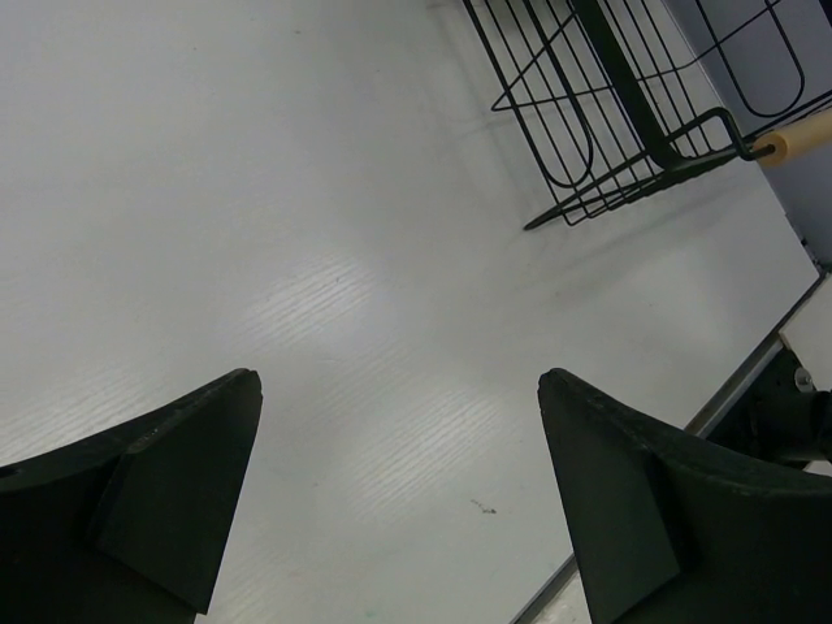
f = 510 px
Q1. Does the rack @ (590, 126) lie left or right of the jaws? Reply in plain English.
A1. With respect to the fingers, the rack @ (590, 126) is located on the right.

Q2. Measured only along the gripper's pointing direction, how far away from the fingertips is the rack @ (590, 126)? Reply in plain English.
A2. The rack @ (590, 126) lies ahead of the gripper tips, along the gripper axis, by 37.5 cm.

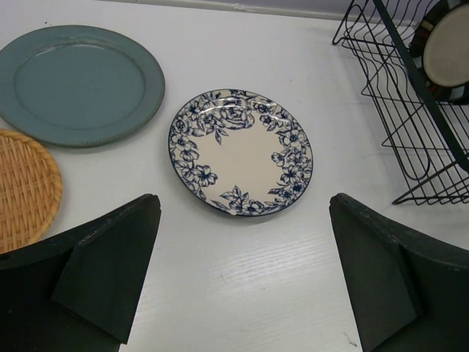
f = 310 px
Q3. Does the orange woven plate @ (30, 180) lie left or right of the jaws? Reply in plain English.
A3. With respect to the fingers, the orange woven plate @ (30, 180) is located on the left.

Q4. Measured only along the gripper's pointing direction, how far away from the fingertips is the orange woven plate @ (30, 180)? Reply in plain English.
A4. The orange woven plate @ (30, 180) lies ahead of the gripper tips, along the gripper axis, by 12.8 cm.

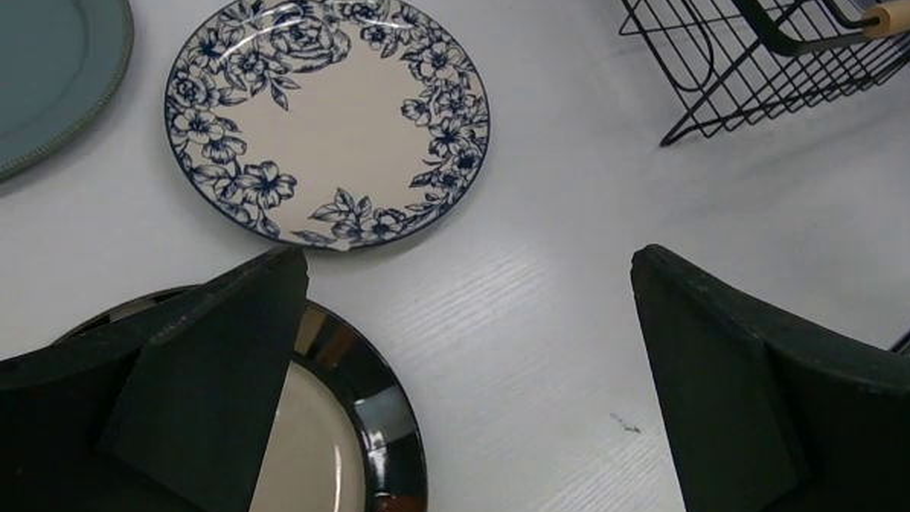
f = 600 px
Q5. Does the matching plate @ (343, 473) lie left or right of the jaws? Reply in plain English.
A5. With respect to the fingers, the matching plate @ (343, 473) is located on the left.

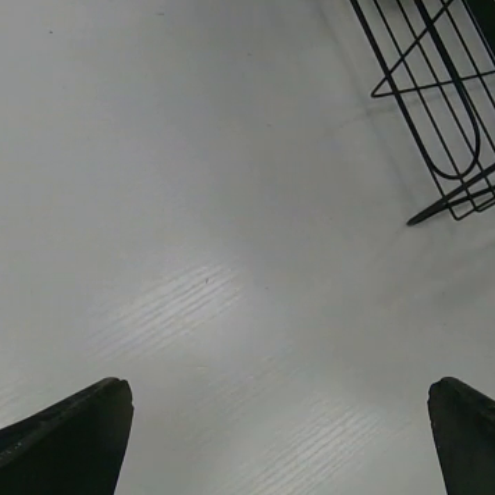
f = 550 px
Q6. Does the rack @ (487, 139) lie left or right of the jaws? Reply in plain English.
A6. With respect to the fingers, the rack @ (487, 139) is located on the right.

